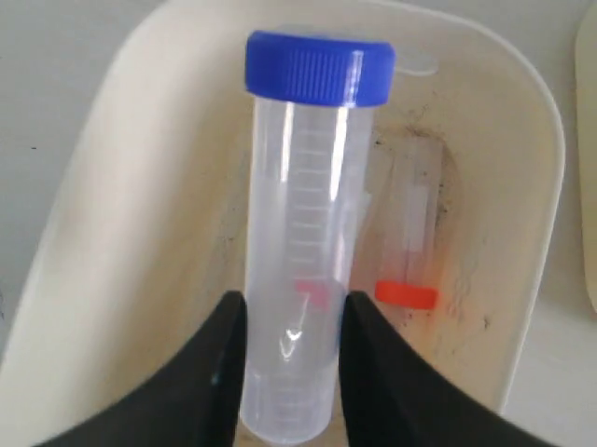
EE-frame delta to the blue-capped tube @ (x=309, y=206) (centimetres): 0.3 to the right, 3.4 up and 0.1 back
